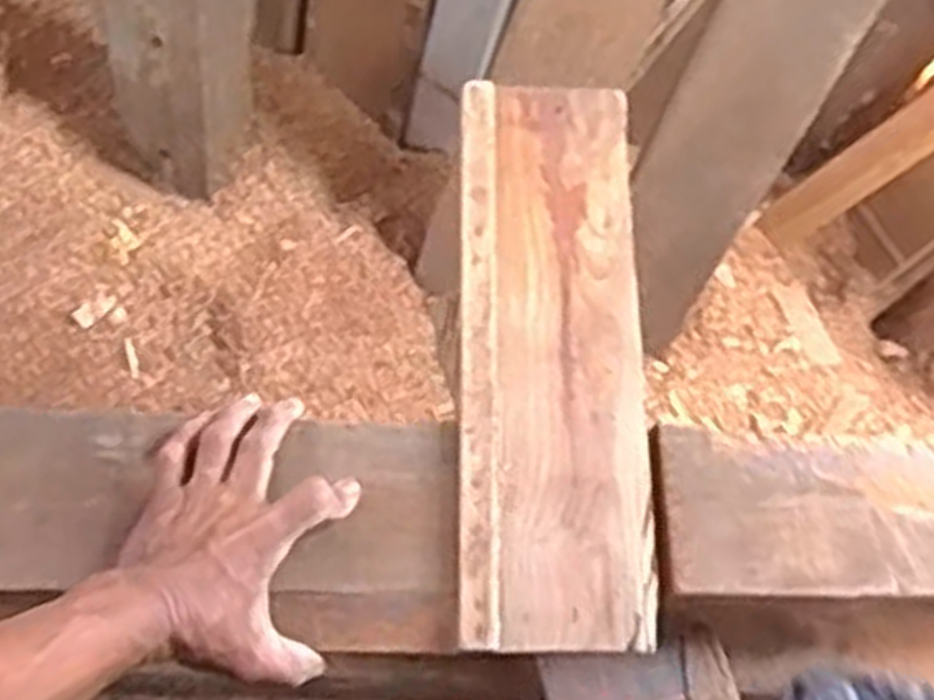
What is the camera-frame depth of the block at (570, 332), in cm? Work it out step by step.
Edge pixels: (559, 88), (555, 651)
True span across the view ≈ 36.6 cm
Span in the image = √((559 - 555)² + (651 - 88)²) = 563 px
Focal length ≈ 1220 px
Distance from the camera = focal length · true span / span in the image = 1220 · 36.6 / 563 = 79.3 cm
